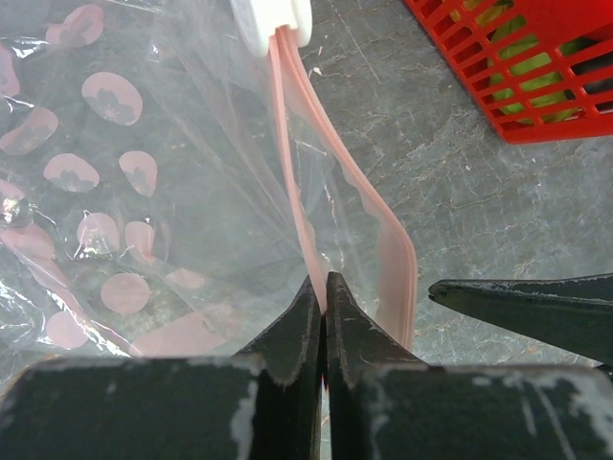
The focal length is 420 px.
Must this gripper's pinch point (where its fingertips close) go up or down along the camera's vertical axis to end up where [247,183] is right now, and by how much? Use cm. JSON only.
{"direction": "up", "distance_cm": 5.6}

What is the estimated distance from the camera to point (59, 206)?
0.306 metres

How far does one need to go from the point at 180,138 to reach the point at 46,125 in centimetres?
9.1

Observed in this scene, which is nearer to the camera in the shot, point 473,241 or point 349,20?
point 349,20

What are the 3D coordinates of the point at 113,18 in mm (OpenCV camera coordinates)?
(-142, -156, 313)

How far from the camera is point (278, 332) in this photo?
94 mm

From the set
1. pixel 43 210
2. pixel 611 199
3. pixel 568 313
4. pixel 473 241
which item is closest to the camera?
pixel 568 313

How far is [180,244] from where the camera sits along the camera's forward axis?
1.055ft

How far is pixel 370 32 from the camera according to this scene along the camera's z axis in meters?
0.351

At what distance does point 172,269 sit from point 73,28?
189 millimetres

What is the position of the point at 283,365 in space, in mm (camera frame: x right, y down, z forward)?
(-4, 24, 74)

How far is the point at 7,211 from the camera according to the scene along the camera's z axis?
30.0cm

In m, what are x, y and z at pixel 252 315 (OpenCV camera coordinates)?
(-0.042, 0.068, 0.331)

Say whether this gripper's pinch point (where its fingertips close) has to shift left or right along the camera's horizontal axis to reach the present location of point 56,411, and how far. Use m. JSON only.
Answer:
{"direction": "left", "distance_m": 0.026}

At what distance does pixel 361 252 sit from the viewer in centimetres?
34.8

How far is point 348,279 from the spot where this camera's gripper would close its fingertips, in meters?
0.200

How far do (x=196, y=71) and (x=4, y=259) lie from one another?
0.192 meters

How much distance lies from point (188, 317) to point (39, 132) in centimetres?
17.0

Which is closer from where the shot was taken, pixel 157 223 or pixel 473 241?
pixel 157 223

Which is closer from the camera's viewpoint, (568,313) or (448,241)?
(568,313)

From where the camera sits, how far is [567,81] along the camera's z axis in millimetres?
259

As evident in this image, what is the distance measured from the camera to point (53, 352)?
30.5 cm

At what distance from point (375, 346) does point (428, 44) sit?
1.145ft

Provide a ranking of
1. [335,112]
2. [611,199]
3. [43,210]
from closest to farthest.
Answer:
[43,210], [335,112], [611,199]

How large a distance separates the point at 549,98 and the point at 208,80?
25.5 cm

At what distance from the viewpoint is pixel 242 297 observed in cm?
33.0

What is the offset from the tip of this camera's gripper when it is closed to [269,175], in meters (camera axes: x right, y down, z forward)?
(-0.036, -0.062, 0.183)
